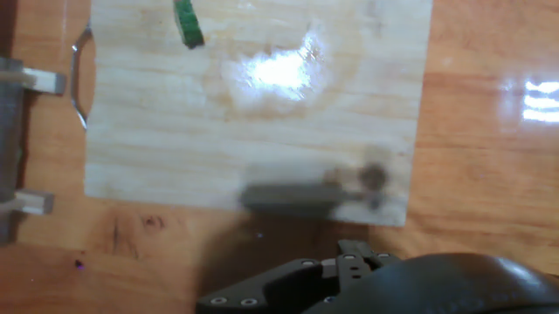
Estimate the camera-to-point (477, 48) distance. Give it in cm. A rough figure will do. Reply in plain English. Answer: The camera is separated from point (477, 48) by 42 centimetres.
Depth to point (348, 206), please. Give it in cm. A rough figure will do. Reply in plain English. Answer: Point (348, 206) appears at a camera distance of 42 centimetres.
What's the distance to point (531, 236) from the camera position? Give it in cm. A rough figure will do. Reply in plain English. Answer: Relative to the camera, point (531, 236) sits at a depth of 45 centimetres.
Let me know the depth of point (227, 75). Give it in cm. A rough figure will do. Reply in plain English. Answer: Measured from the camera, point (227, 75) is 40 centimetres away.
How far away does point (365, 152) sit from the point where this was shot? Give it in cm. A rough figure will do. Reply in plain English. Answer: Point (365, 152) sits 41 centimetres from the camera.
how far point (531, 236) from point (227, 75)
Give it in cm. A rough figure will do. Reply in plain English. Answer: The estimated distance from point (227, 75) to point (531, 236) is 38 centimetres.
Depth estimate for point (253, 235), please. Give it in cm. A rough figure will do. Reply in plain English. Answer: Point (253, 235) appears at a camera distance of 43 centimetres.
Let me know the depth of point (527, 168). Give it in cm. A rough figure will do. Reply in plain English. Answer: From the lens, point (527, 168) is about 44 centimetres away.
